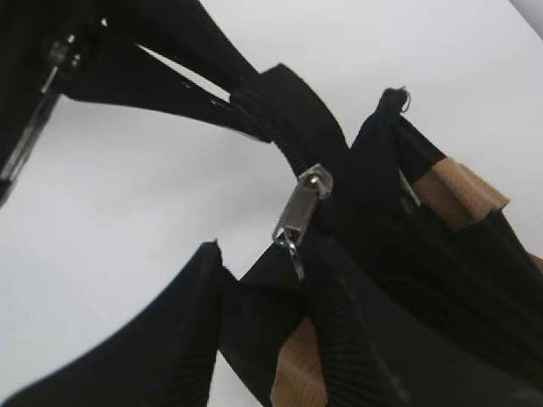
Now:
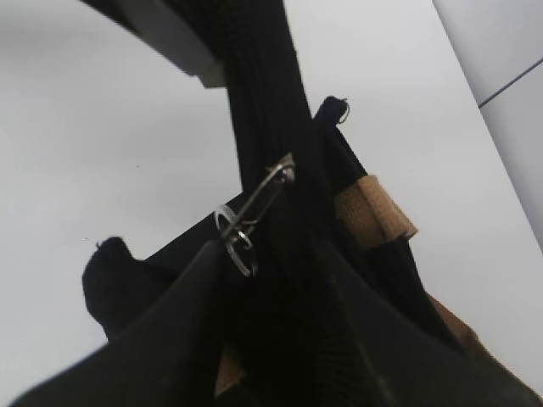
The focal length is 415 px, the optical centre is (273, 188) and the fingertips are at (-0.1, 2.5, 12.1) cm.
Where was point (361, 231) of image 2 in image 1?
[448, 213]
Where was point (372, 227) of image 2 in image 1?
[458, 209]
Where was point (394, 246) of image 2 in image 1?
[484, 224]
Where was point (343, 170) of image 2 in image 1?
[416, 158]
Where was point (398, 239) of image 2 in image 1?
[487, 217]
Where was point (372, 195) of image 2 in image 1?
[450, 179]
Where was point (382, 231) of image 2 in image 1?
[467, 212]
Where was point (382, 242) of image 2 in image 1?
[471, 223]
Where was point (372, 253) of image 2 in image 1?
[463, 233]
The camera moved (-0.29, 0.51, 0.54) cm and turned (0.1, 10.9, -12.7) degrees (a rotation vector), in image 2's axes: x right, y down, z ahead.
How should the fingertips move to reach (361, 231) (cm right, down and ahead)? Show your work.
Same point in image 1: (448, 213)
Lens distortion: small
Without the rotation = (448, 213) rotated by (-0.1, -10.9, 12.7) degrees = (352, 240)
Parallax in x = 352 - 361 = -9 px, too small to triangulate
Depth ≈ 16.4 cm
Right of the camera = (x - centre x) * depth / focal length = (361 - 273) * 16.4 / 415 = 3.5 cm
Down from the camera = (y - centre y) * depth / focal length = (231 - 188) * 16.4 / 415 = 1.7 cm
From the fingertips = (right, down, depth) - fingertips = (3.5, 1.7, 16.4) - (-0.1, 2.5, 12.1) = (3.6, -0.8, 4.3) cm
Between the fingers? no
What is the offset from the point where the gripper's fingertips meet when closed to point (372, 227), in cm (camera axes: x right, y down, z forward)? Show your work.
Same point in image 1: (458, 209)
Lens distortion: small
Without the rotation = (458, 209) rotated by (-0.1, -10.9, 12.7) degrees = (362, 238)
Parallax in y = 238 - 227 = 11 px
Pixels from centre = 238 - 188 = 50 px
Depth = (focal length * move down - pixels from centre * move ahead) / parallax = (415 * 0.51 - 50 * 0.54) / 11 = (211.65 - 27) / 11 = 184.65 / 11 = 16.8 cm
Right of the camera = (x - centre x) * depth / focal length = (372 - 273) * 16.8 / 415 = 4.0 cm
Down from the camera = (y - centre y) * depth / focal length = (227 - 188) * 16.8 / 415 = 1.6 cm
From the fingertips = (right, down, depth) - fingertips = (4.0, 1.6, 16.8) - (-0.1, 2.5, 12.1) = (4.1, -0.9, 4.7) cm
Between the fingers? no
